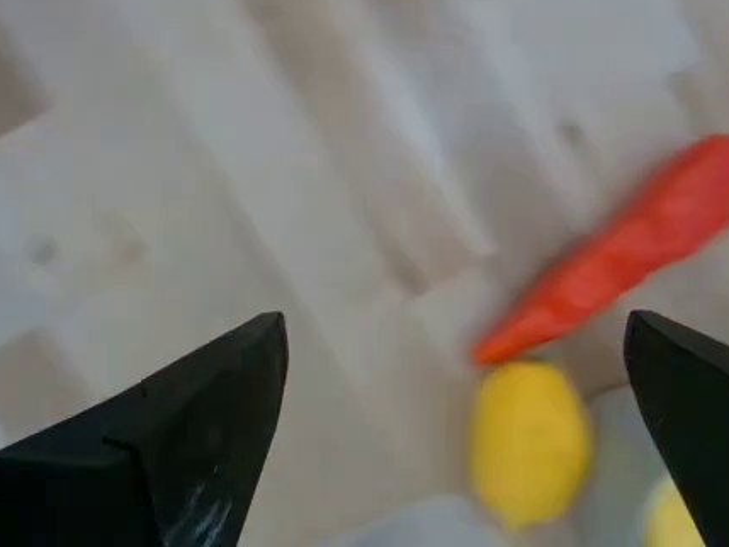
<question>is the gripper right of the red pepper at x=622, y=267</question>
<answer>No.</answer>
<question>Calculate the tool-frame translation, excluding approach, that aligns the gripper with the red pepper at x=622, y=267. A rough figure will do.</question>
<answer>Right: 0.08m, down: 0.03m.</answer>
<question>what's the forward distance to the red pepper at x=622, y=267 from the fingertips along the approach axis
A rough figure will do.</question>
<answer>0.11m.</answer>
